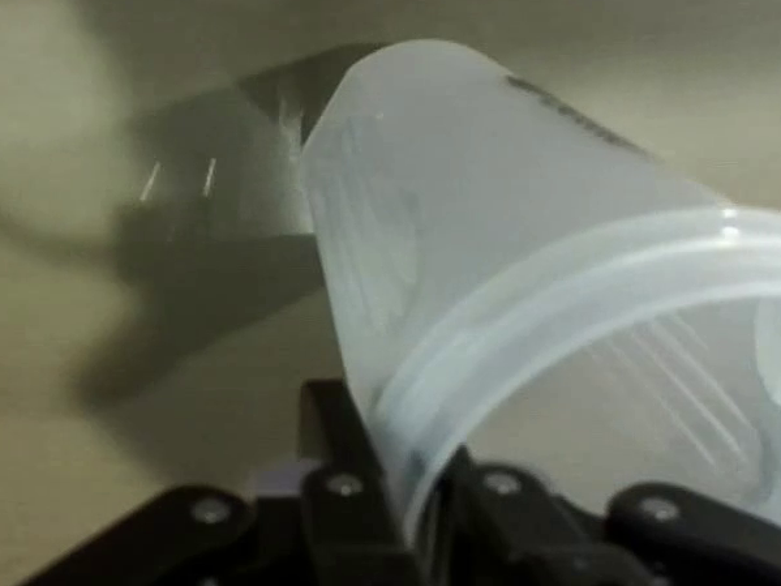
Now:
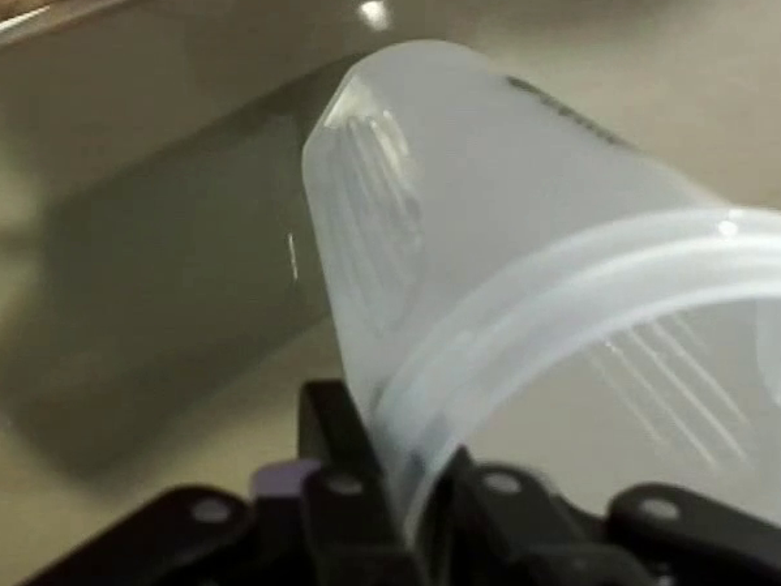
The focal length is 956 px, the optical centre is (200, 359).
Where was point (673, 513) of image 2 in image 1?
on the gripper
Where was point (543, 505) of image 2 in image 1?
on the gripper
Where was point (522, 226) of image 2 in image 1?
moved
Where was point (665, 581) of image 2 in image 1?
on the gripper
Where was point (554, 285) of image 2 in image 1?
moved
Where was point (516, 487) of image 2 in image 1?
on the gripper
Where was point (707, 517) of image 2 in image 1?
on the gripper
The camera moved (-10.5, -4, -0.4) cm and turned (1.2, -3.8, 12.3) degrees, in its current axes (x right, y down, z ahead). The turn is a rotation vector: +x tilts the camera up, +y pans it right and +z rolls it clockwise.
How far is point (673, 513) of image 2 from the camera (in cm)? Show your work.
In image 1: it moves with the camera, so can't triangulate
Depth by eye ≈ 11.9 cm
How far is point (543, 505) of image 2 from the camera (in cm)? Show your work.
In image 1: it moves with the camera, so can't triangulate
Depth by eye ≈ 12.4 cm
